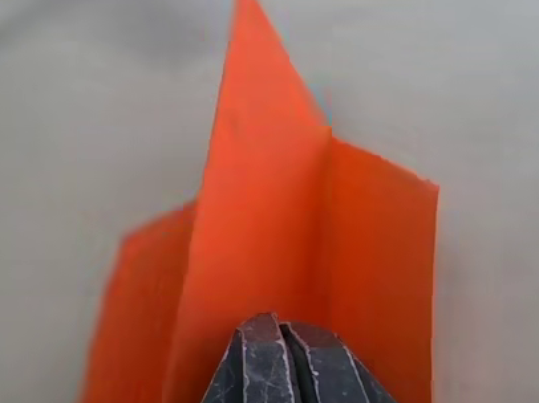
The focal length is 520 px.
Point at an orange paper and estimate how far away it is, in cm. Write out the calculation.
Position in the image: (304, 228)
Endpoints: (114, 274), (429, 351)
Size in pixels = √((429 - 114)² + (351 - 274)²) = 324 px
Real size ≈ 8.1 cm
Distance from the camera = focal length · real size / size in pixels = 520 · 8.1 / 324 = 13.0 cm
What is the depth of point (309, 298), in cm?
11.7
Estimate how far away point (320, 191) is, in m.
0.127
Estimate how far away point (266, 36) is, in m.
0.124
